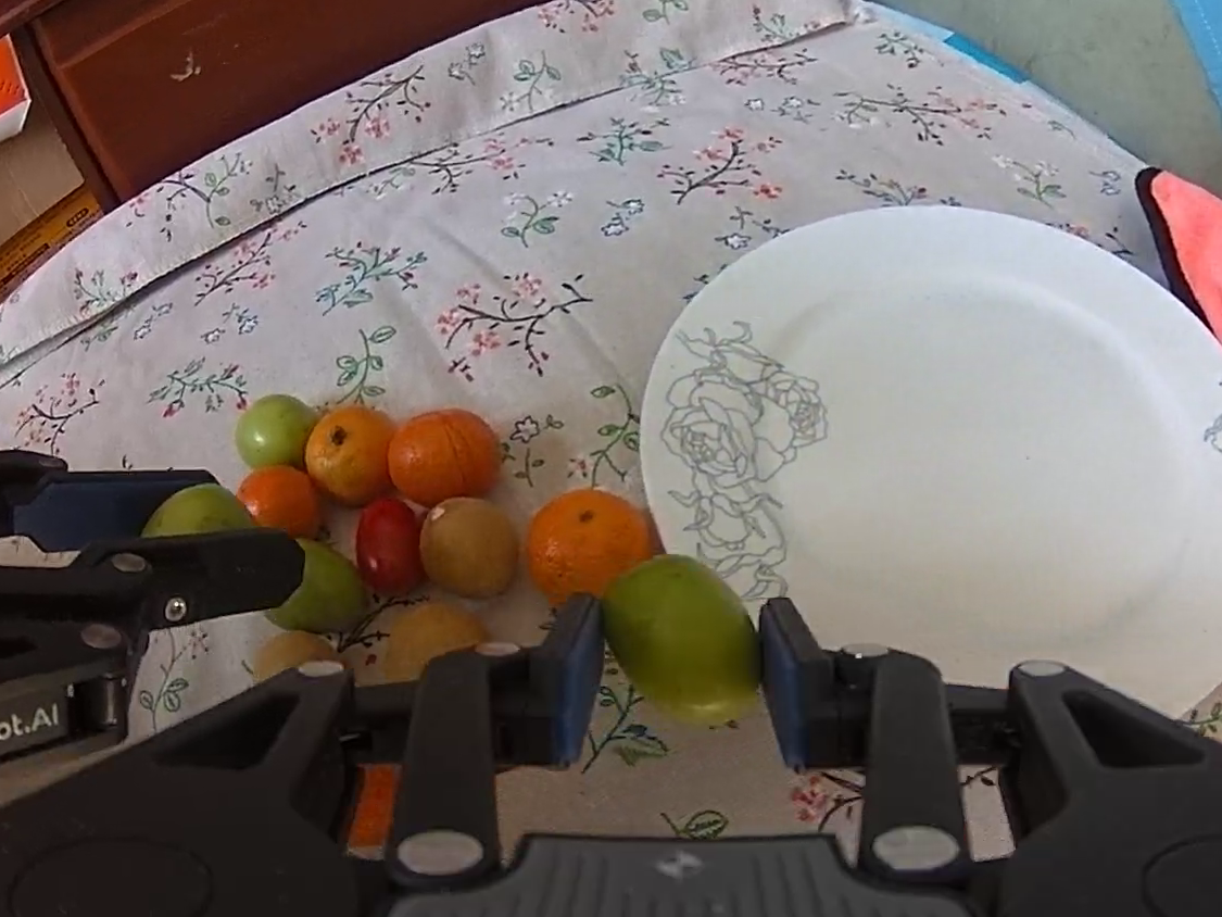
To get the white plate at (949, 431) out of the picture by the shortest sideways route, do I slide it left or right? right
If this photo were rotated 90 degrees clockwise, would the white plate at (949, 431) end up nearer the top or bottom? bottom
